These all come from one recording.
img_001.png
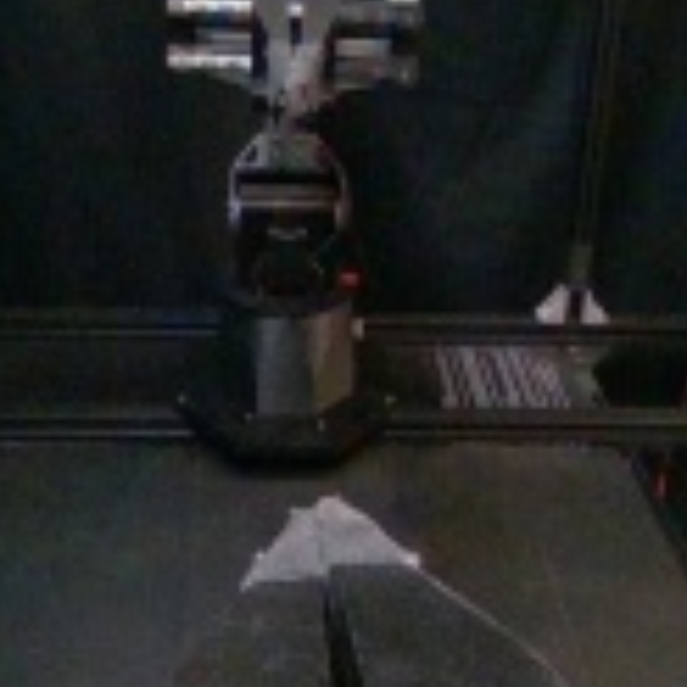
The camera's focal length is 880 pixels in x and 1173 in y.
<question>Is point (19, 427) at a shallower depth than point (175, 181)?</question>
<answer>Yep.</answer>
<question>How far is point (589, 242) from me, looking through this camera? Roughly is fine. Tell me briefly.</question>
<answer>It's roughly 106 cm from the lens.</answer>
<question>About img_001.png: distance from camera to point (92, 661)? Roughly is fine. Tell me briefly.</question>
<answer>Maybe 56 cm.</answer>
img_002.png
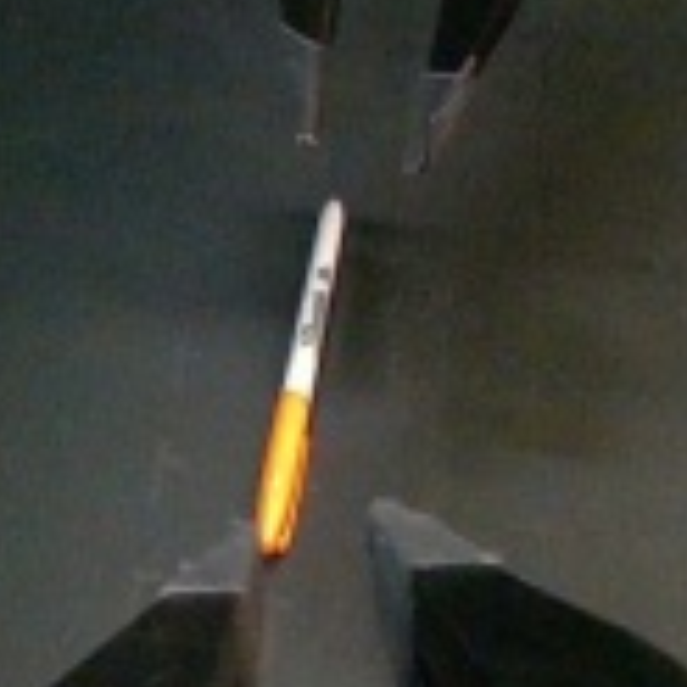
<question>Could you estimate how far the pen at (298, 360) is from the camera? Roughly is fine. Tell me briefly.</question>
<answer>The camera is 36 cm from the pen at (298, 360).</answer>
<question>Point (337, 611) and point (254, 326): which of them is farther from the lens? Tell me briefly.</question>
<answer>It would be point (254, 326).</answer>
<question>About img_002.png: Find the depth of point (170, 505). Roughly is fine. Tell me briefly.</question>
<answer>Point (170, 505) sits about 33 cm away.</answer>
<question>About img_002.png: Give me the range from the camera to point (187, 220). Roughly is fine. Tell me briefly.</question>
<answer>Close to 40 cm.</answer>
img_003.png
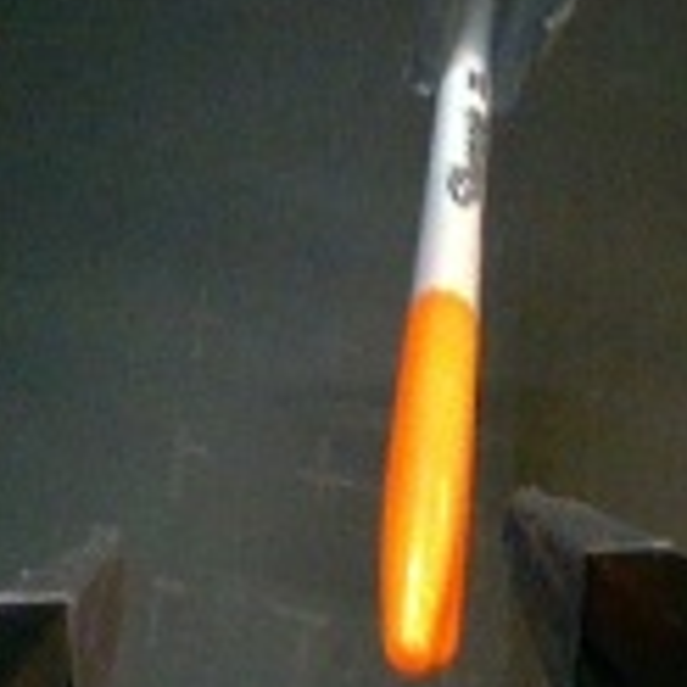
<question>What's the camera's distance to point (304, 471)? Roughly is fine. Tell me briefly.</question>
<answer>Looks like 31 cm.</answer>
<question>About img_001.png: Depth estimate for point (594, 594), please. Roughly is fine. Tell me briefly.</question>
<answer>65 cm or so.</answer>
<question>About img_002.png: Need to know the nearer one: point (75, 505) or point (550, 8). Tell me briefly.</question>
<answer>It's point (75, 505).</answer>
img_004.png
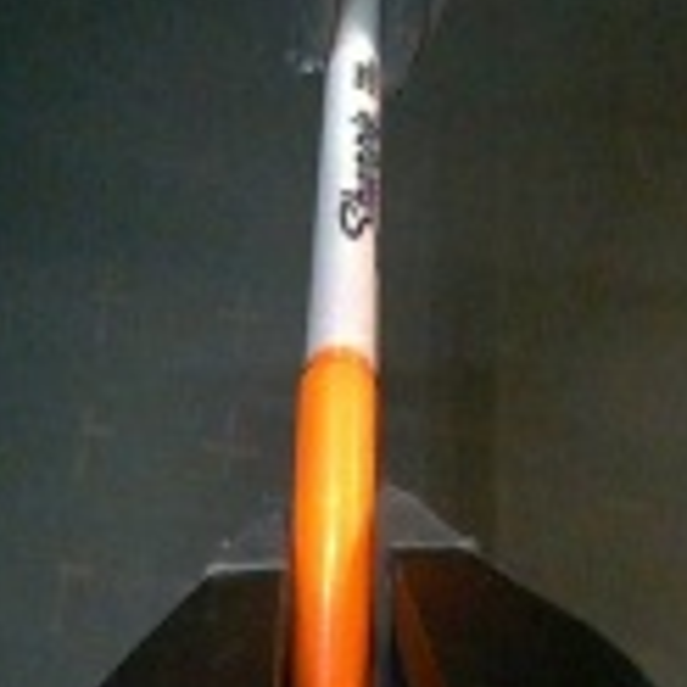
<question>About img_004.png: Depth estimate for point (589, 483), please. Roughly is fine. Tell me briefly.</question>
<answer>30 cm from the camera.</answer>
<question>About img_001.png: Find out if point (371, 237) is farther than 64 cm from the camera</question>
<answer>Yep.</answer>
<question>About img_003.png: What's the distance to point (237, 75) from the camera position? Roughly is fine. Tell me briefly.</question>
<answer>The camera is 37 cm from point (237, 75).</answer>
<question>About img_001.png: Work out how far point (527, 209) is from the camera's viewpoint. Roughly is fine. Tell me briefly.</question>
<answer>Roughly 105 cm from the viewpoint.</answer>
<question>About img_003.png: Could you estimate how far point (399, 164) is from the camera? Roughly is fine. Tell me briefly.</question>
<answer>I'd say 35 cm.</answer>
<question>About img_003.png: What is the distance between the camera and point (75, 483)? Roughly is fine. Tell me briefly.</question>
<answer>Maybe 31 cm.</answer>
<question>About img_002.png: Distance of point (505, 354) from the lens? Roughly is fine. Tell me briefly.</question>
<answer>The camera is 37 cm from point (505, 354).</answer>
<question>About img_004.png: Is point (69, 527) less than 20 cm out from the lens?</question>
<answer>Nope.</answer>
